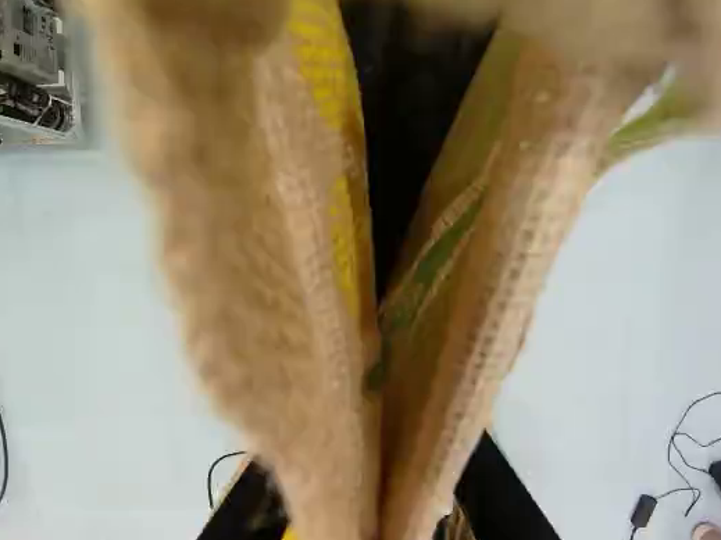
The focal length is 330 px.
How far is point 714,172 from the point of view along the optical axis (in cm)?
97.3

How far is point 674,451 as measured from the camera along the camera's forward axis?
1.105 metres

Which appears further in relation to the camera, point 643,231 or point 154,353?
point 154,353

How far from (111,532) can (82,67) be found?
168.1 centimetres

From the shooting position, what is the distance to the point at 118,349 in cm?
120.5

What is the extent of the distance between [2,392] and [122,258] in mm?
736

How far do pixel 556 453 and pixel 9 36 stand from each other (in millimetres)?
2006

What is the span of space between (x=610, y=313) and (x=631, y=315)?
0.236ft

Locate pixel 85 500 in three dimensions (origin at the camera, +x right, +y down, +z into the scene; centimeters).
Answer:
(-105.7, 88.9, 128.9)

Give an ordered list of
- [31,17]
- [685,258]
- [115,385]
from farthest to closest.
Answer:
[115,385] → [685,258] → [31,17]

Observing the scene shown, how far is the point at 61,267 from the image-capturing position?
3.877ft

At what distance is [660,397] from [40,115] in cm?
210.4

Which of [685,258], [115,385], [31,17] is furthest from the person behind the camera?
[115,385]

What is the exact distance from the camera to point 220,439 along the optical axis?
120.5 cm

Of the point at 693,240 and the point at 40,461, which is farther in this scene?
the point at 40,461

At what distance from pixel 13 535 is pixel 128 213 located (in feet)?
4.753

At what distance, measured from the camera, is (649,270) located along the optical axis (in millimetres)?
1030

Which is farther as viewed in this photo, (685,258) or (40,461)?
(40,461)

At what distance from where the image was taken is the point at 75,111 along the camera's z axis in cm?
104.3

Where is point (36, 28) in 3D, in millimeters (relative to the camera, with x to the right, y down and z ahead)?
(-865, -646, 901)

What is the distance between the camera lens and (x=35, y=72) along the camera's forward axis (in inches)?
35.20

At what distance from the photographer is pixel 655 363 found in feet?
3.508

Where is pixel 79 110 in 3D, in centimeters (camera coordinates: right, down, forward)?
(-86.3, -49.2, 105.7)
